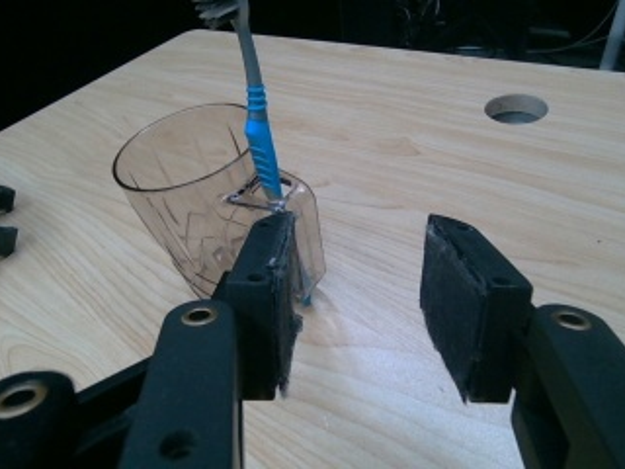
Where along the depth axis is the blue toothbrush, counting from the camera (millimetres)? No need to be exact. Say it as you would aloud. One hundred eighty millimetres.
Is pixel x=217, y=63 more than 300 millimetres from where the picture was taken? Yes.
